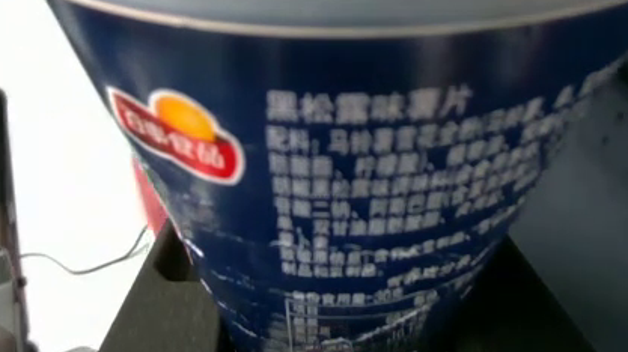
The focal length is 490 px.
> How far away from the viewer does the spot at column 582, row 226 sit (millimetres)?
337
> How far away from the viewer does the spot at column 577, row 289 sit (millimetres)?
314
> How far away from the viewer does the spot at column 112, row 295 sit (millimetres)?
1253
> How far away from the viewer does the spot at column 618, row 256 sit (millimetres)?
327
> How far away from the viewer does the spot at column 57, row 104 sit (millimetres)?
1649
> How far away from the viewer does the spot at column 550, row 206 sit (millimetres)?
346
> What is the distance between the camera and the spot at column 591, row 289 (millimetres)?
314
